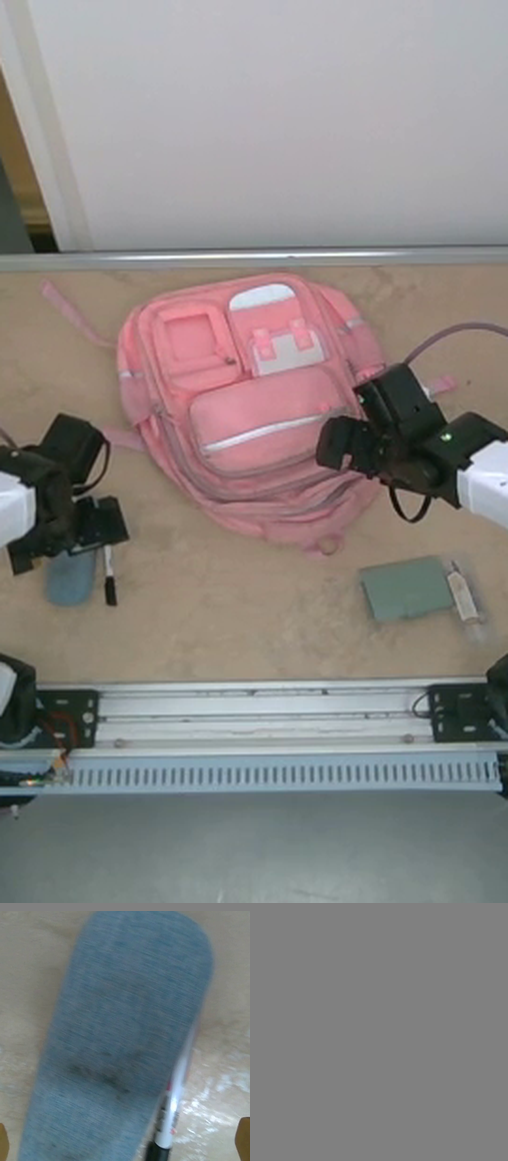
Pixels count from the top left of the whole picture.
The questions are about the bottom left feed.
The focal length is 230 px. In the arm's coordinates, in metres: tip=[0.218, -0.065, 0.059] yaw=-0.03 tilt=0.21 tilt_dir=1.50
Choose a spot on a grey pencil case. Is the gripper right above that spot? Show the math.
Grey pencil case: at (119, 1047)
Spot straight below the gripper: (118, 1116)
Offset right in the image: about 0.000 m
Offset up in the image: about 0.031 m
Image right, in the arm's axes = (cos(yaw), sin(yaw)) = (cos(-0.03), sin(-0.03)) = (1.000, -0.030)
Image up, in the arm's axes = (-sin(yaw), cos(yaw)) = (0.030, 1.000)
Move = offset right * image right + offset up * image up = 0.000 * (1.000, -0.030) + 0.031 * (0.030, 1.000) = (0.001, 0.031) m
Target = tip + move = (0.218, -0.065) + (0.001, 0.031) = (0.219, -0.034) m
Length of the move = sqrt(0.001^2 + 0.031^2) = 0.031 m
Lined up (within 0.02 m)? 0.031 >= 0.02, so no
